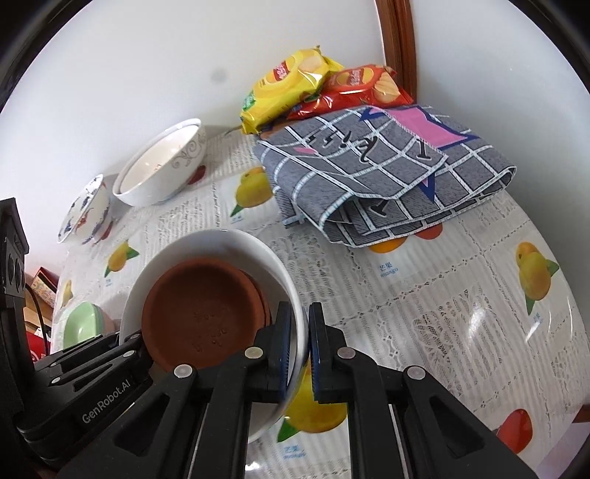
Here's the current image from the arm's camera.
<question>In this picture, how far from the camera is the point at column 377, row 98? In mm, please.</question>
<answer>261mm.</answer>
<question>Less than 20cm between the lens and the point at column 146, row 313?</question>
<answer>Yes.</answer>
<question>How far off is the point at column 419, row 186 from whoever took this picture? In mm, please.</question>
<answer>197mm.</answer>
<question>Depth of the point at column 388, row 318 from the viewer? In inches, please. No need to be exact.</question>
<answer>6in.</answer>
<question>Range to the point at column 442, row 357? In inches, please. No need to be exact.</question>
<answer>5in.</answer>
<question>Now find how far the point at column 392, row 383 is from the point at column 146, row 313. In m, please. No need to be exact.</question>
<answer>0.13m.</answer>
